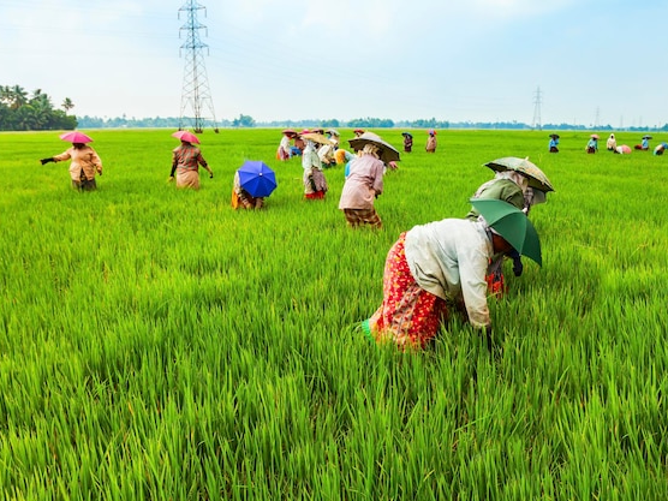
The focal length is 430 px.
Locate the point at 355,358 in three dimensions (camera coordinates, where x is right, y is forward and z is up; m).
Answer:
(0.09, 1.85, -0.46)

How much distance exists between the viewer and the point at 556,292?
2734 mm

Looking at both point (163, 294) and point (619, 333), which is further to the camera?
point (163, 294)

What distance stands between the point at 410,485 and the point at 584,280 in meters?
2.39

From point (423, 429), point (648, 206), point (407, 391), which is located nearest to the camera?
point (423, 429)

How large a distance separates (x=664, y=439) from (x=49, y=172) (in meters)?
12.0

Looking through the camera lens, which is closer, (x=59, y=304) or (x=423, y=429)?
(x=423, y=429)

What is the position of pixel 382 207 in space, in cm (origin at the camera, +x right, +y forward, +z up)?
(66, 590, 59)

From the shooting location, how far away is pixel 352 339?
2083 mm

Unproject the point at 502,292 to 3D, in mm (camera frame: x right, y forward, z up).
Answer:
(1050, 2720, -262)

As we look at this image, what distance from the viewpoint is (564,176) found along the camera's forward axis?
373 inches

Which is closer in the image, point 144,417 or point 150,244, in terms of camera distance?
point 144,417

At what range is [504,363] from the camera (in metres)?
1.85

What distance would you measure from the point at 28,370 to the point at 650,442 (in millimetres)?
2277

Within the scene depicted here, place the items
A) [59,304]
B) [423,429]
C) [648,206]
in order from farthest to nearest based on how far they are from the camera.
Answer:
[648,206], [59,304], [423,429]

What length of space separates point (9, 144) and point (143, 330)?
29460 millimetres

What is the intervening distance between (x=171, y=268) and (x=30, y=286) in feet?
3.00

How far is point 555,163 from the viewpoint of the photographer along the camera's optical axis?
40.7 ft

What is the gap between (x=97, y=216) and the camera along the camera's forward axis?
5.26 m

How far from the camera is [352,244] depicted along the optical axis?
3.96 m

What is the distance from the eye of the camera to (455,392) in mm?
1687

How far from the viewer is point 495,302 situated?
2531 mm

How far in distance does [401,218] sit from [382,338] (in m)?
3.22
